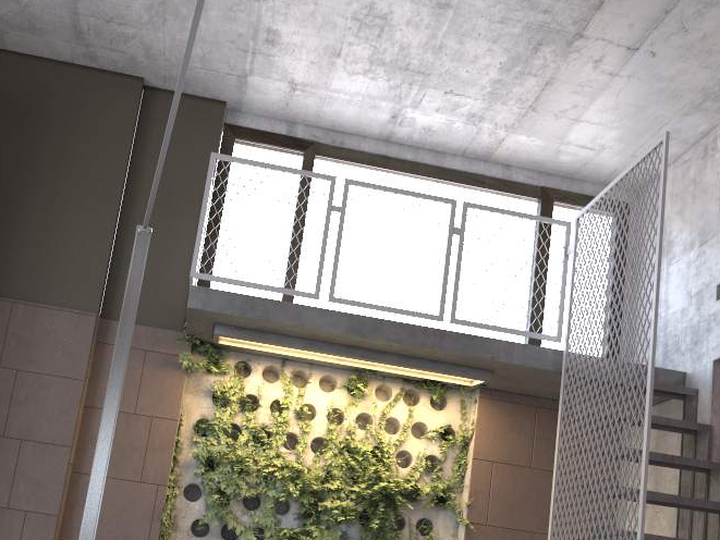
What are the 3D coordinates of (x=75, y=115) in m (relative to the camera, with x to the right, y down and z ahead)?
(-2.22, -1.19, 7.63)

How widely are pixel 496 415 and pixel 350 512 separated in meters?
1.41

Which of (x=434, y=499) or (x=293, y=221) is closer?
(x=434, y=499)

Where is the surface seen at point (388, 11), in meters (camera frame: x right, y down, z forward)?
(0.18, -1.70, 6.66)

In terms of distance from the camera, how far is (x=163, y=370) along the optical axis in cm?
721

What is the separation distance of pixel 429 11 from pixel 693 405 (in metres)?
3.29

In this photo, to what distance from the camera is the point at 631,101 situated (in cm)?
731

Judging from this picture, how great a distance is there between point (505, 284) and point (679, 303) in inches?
55.8

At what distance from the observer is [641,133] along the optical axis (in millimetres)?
7708

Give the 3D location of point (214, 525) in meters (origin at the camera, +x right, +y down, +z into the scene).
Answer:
(-1.09, 1.90, 6.94)

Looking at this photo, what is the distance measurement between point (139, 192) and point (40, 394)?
1.80m

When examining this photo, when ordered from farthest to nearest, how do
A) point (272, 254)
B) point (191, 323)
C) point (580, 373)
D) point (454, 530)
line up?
point (272, 254), point (454, 530), point (191, 323), point (580, 373)

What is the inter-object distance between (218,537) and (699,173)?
461cm

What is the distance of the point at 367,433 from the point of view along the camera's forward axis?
24.5 feet

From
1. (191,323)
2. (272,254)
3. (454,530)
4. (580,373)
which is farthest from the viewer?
(272,254)

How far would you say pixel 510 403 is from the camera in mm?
7586

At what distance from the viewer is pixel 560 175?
336 inches

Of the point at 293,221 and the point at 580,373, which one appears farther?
the point at 293,221

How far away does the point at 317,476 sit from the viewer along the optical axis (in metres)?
7.17

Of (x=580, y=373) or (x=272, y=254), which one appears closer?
(x=580, y=373)

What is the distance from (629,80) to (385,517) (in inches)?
143

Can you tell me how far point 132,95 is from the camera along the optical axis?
25.5ft

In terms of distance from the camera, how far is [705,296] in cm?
704
